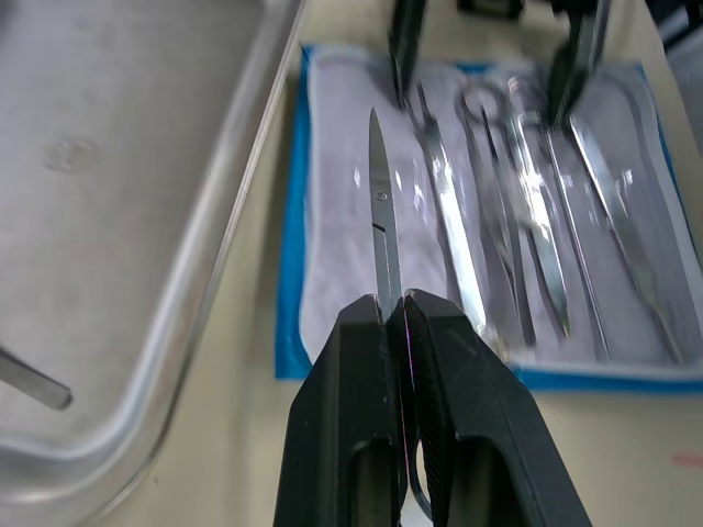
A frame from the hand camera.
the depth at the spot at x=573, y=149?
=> 0.199 m.
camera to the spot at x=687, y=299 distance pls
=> 0.169 m.
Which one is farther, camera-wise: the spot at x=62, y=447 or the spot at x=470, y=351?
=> The spot at x=62, y=447.
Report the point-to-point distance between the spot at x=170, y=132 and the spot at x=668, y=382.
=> 0.234 m.
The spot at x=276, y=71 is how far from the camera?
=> 0.211 m.
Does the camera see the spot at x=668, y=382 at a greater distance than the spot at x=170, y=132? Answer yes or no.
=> No.
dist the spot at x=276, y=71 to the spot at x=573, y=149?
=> 0.146 m.
